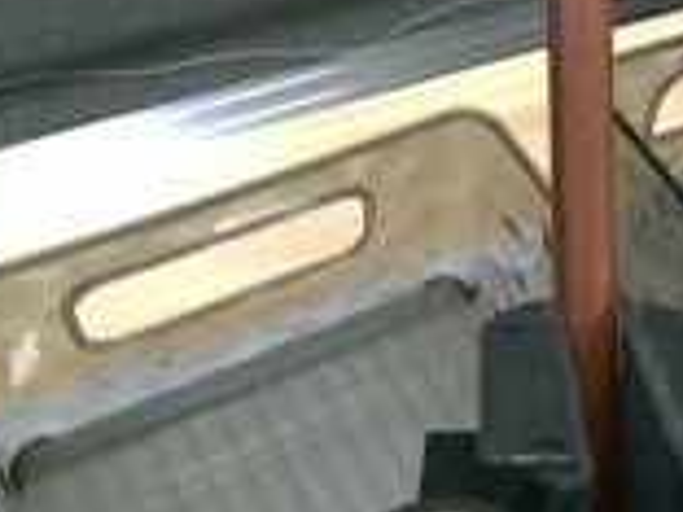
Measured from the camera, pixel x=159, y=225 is 9.6 inches away.
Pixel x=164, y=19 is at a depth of 58.0 inches.
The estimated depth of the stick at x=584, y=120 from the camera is 3.7 inches.
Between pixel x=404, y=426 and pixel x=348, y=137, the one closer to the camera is pixel x=404, y=426.
